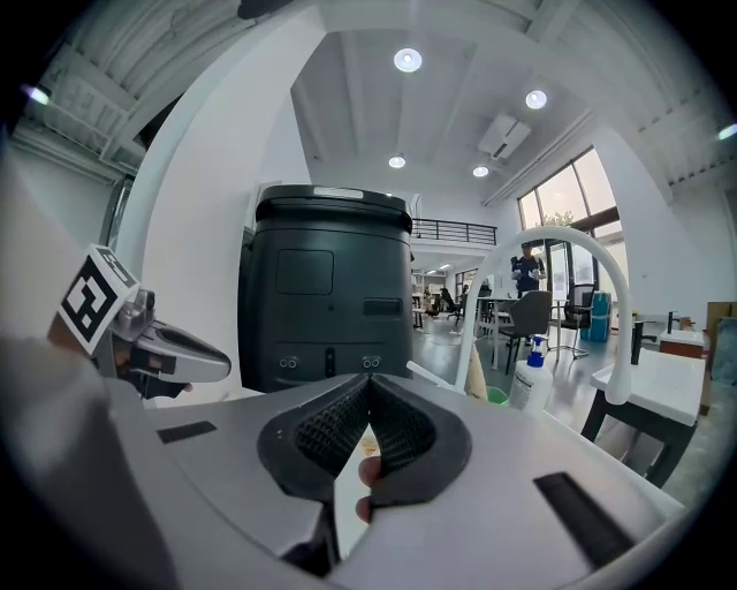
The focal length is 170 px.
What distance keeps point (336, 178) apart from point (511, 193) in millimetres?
6052

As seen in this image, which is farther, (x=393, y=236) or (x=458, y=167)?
(x=458, y=167)

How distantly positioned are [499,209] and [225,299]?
752.3cm

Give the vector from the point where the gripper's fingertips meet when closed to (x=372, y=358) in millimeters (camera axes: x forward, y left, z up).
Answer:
(374, -15, -144)

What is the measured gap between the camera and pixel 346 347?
46.5 centimetres

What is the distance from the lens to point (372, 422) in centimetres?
9.7

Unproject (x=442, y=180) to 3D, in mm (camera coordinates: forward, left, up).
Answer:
(5263, -2576, 3898)

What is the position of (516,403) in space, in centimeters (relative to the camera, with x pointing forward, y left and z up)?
(22.4, -26.5, -20.4)

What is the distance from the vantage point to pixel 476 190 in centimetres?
519.3

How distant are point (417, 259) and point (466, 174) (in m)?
3.523

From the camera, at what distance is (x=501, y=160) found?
12.402 feet

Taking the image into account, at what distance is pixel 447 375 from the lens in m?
1.561

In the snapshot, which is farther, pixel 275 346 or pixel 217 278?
pixel 275 346

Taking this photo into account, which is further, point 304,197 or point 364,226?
point 364,226

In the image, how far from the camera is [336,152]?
15.148 feet

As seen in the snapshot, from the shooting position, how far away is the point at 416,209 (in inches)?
223.67

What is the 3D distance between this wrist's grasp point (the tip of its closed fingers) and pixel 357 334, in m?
0.375

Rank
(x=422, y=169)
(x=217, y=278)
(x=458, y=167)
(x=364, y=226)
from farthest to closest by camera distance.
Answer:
1. (x=422, y=169)
2. (x=458, y=167)
3. (x=364, y=226)
4. (x=217, y=278)

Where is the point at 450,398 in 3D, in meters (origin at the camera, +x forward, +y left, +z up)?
(0.071, -0.039, -0.052)

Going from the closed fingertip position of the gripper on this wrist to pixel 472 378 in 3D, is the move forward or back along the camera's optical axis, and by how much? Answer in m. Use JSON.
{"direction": "forward", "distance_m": 0.133}

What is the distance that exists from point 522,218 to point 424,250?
3481 millimetres

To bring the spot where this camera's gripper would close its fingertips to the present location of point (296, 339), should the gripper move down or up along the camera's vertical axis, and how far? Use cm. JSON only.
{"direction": "down", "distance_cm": 7.8}

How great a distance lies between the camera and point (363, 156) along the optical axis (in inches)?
187.07

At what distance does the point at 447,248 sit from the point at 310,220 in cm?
610.4

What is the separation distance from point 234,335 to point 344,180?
6.432 metres

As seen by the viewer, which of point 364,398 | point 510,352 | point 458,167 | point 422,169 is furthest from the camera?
point 422,169

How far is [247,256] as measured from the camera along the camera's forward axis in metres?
0.560
